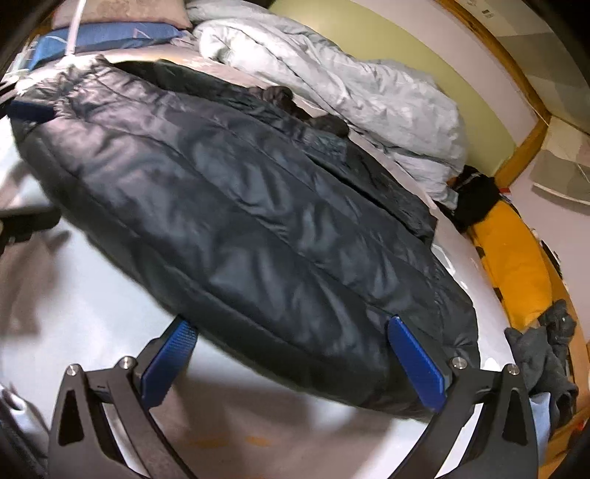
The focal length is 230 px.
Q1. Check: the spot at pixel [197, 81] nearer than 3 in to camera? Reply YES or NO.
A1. NO.

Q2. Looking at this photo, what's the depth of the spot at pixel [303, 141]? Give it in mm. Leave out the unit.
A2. 213

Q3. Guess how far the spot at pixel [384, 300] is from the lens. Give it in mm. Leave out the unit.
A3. 114

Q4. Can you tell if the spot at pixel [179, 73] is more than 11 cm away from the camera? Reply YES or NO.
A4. YES.

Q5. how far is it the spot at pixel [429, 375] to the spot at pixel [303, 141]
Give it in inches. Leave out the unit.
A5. 8.7

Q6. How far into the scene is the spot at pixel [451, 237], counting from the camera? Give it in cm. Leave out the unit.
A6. 47.7

